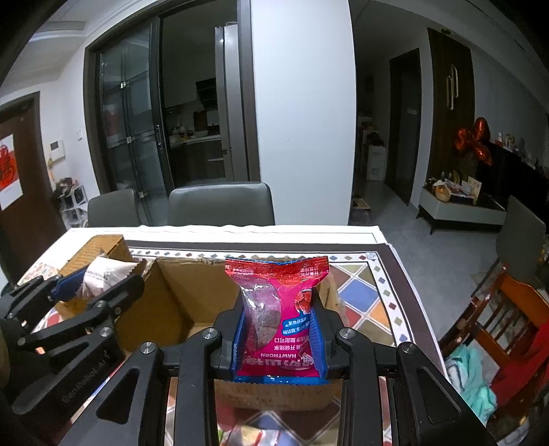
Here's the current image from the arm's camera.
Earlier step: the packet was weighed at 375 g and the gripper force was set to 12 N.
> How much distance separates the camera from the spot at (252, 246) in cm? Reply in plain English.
The range from the camera to the spot at (252, 246) is 53.8 centimeters.
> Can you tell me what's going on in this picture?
Black robot grippers are working over a table in a home, with one holding a shiny pink and blue packet in front of a cardboard box.
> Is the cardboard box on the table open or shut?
The cardboard box is open.
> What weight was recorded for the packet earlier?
375 g
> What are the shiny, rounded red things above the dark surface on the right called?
Balloons
